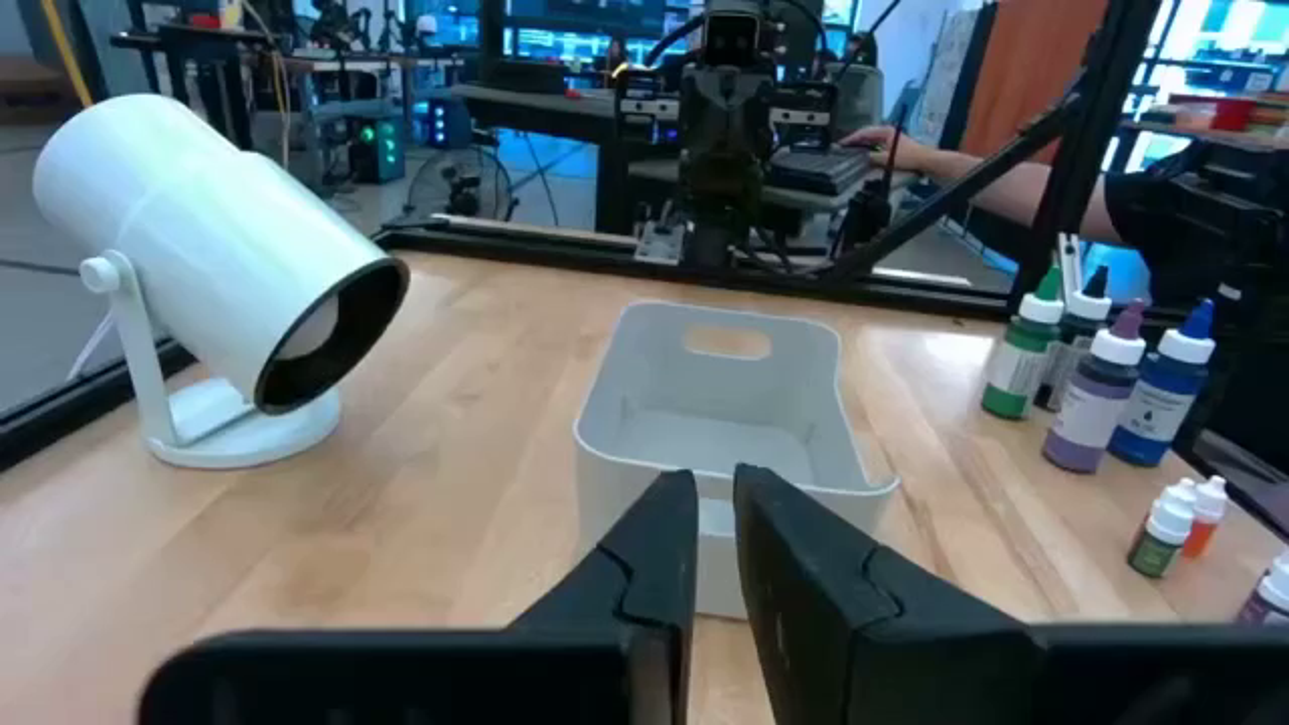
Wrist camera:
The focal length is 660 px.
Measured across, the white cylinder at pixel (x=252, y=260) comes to 10.1 cm.
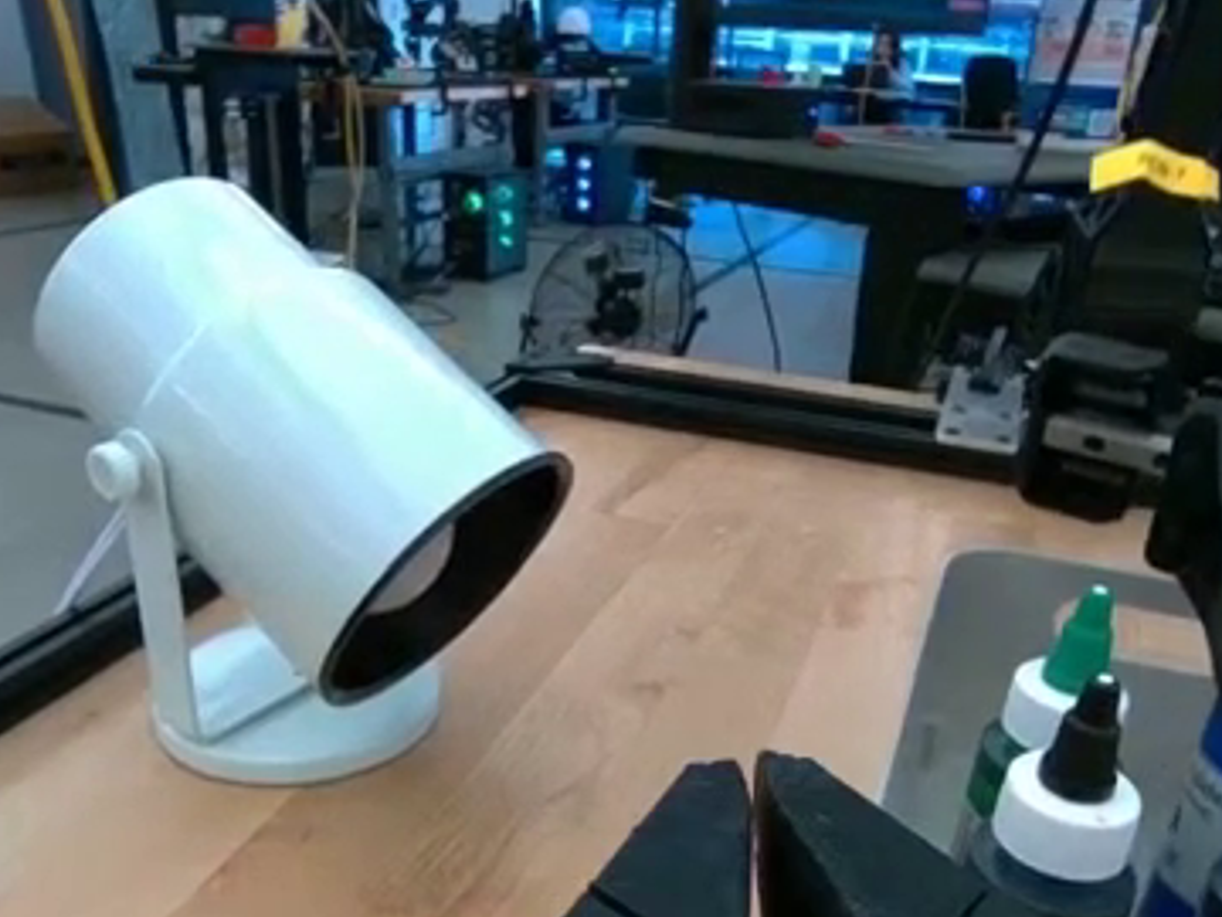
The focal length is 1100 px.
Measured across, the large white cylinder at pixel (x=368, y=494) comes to 9.8 cm.
